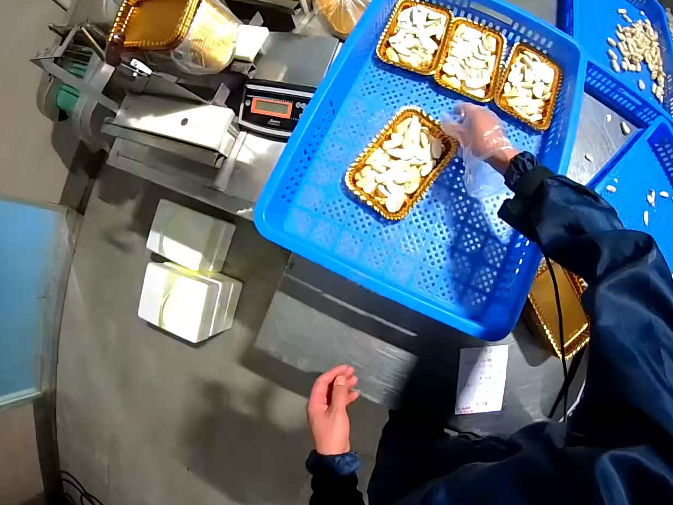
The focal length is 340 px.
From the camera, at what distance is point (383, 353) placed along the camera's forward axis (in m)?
0.630

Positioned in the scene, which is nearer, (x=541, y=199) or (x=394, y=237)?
(x=541, y=199)

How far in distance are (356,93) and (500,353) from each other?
58.4cm

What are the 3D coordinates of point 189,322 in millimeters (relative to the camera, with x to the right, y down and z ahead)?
(-517, 249, 1083)

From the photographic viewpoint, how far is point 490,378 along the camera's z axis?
60.8cm

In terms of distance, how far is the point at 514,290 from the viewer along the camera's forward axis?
1.472ft

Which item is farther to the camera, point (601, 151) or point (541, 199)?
point (601, 151)

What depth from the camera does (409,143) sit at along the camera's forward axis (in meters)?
0.544

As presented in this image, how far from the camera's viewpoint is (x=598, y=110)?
0.596m

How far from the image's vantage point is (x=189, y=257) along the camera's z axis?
1235 mm

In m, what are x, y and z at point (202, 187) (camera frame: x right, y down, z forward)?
(-0.321, -0.154, 0.749)

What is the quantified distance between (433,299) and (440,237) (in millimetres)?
102

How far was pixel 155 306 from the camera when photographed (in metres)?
1.098

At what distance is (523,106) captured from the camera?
0.519 m

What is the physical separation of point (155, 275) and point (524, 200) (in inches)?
47.85

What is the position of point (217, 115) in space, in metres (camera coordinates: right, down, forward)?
(-0.217, -0.249, 0.548)

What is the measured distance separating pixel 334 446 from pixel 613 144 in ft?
2.935

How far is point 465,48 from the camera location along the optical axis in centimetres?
53.7

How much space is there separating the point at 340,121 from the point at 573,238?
429 mm

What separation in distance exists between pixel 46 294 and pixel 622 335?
8.092ft
